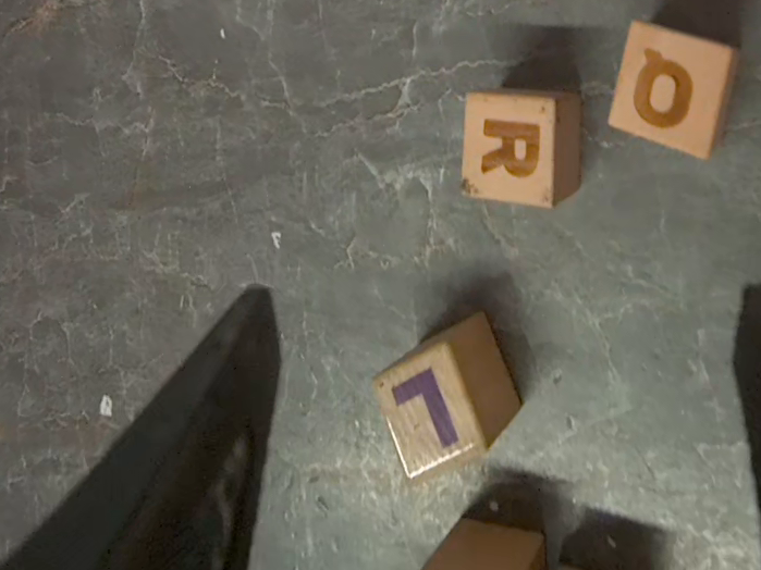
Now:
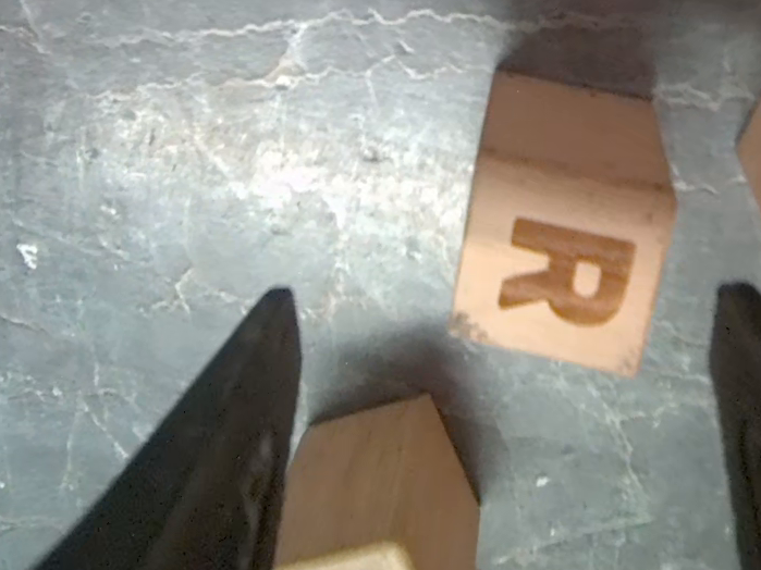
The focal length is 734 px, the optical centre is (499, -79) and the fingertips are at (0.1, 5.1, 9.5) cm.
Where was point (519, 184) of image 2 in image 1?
[484, 101]
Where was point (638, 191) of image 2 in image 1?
[537, 97]
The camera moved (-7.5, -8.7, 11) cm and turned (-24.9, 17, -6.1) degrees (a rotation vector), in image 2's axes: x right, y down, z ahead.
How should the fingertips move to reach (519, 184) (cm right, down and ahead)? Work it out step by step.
Same point in image 1: (484, 101)
Lens distortion: small
Corrected for the turn = (484, 101) rotated by (24.9, -17, 6.1) degrees = (254, -239)
Parallax in y = -239 − 184 = -423 px
Pixels from centre = -239 − (-79) = -160 px
Depth = (focal length × move down − pixels from centre × move ahead) / parallax = (734 × (-8.7) − (-160) × 11) / (-423) = (-6385.8 − (-1760)) / (-423) = -4625.8 / (-423) = 10.9 cm
Right of the camera ≈ 0.3 cm
Down from the camera ≈ 3.6 cm
Offset = (right, down, depth) − fingertips = (0.3, 3.6, 10.9) − (0.1, 5.1, 9.5) = (0.2, -1.5, 1.4) cm
Between the fingers? no
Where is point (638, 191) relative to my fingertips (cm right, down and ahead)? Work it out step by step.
Same point in image 1: (537, 97)
Lens distortion: small
Corrected for the turn = (537, 97) rotated by (24.9, -17, 6.1) degrees = (311, -238)
Parallax in y = -238 − 191 = -429 px
Pixels from centre = -238 − (-79) = -159 px
Depth = (focal length × move down − pixels from centre × move ahead) / parallax = (734 × (-8.7) − (-159) × 11) / (-429) = (-6385.8 − (-1749)) / (-429) = -4636.8 / (-429) = 10.8 cm
Right of the camera ≈ 2.1 cm
Down from the camera ≈ 3.7 cm
Offset = (right, down, depth) − fingertips = (2.1, 3.7, 10.8) − (0.1, 5.1, 9.5) = (2.0, -1.4, 1.3) cm
Between the fingers? no
